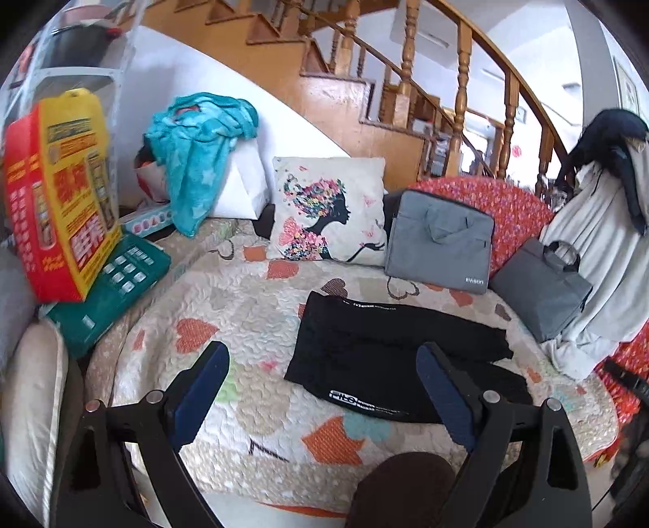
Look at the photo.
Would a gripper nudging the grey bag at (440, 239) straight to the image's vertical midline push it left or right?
left
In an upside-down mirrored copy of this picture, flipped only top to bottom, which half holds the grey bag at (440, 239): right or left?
right
